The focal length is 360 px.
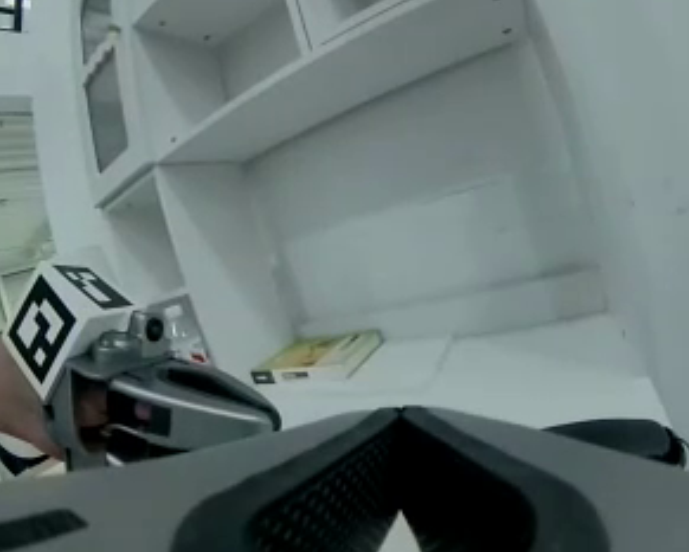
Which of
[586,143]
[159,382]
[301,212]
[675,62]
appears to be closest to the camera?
[159,382]

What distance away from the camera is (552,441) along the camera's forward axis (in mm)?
78

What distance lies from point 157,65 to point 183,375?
71.2cm

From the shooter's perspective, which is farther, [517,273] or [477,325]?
[477,325]

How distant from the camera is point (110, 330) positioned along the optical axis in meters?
0.23

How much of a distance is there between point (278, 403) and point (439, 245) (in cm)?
40.5

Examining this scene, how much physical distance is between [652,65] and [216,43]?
0.94m

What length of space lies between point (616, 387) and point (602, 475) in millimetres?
392

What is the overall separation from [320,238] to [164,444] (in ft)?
1.99

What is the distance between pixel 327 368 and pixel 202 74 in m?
0.71

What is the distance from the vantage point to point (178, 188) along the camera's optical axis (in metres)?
0.69

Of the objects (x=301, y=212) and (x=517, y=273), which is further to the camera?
(x=301, y=212)

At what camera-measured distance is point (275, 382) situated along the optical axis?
0.72 metres

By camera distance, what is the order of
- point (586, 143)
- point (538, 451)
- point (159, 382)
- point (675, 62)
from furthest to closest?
point (675, 62)
point (586, 143)
point (159, 382)
point (538, 451)

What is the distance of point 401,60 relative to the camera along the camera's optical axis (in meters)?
0.48

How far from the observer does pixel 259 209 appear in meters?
0.83

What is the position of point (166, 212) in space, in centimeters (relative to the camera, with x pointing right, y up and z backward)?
(-34.3, 11.4, -66.4)

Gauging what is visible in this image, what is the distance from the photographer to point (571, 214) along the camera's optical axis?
1.669 feet

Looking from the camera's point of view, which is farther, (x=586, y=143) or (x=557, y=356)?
(x=557, y=356)

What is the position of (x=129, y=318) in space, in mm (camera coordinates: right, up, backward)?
(-157, -34, -253)

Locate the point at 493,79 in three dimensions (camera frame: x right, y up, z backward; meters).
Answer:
(0.245, 0.330, -0.510)

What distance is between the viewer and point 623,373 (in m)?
0.35

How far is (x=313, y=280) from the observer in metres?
0.81
